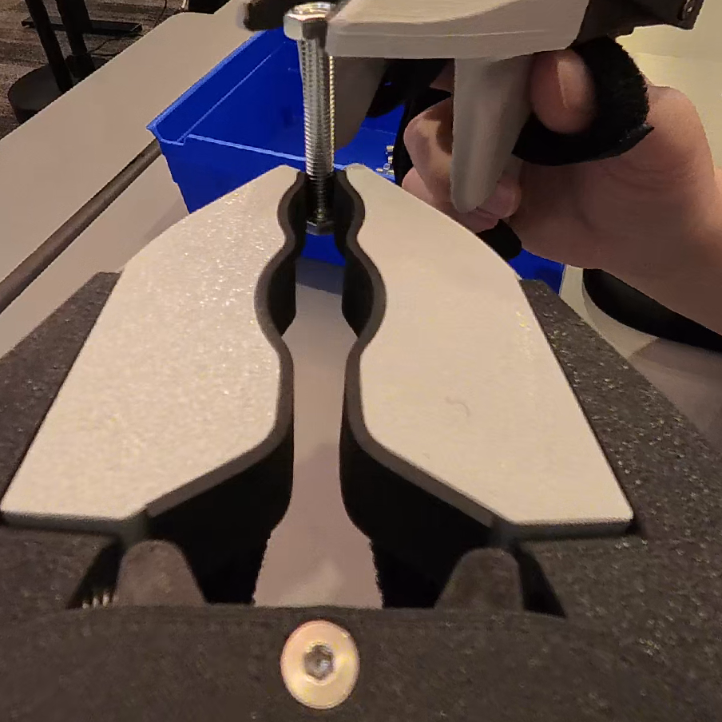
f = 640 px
Input: If you measured straight from the surface at (487,122) to the surface at (1,488) with a ruler, what would you get? Use a full sentence.
Output: A string stretched from the surface at (487,122) to the surface at (1,488) would measure 0.112 m.
Input: Along the viewing direction, how far away is the surface at (415,14)? Use a full sentence.
Output: In camera coordinates, the surface at (415,14) has a depth of 0.102 m.
Input: Which is farther away in this picture, the surface at (503,478) or the surface at (80,212)? Use a full sentence.
Output: Comparing the surface at (503,478) with the surface at (80,212), the object at greater depth is the surface at (80,212).
Input: What is the true 3D distance from the surface at (80,212) to the surface at (503,478)? Use a full sentence.
Output: The vector from the surface at (80,212) to the surface at (503,478) has a length of 0.542 m.
Input: Is the distance from the camera to the surface at (461,359) smaller than the distance from the camera to the surface at (487,122)?
Output: yes
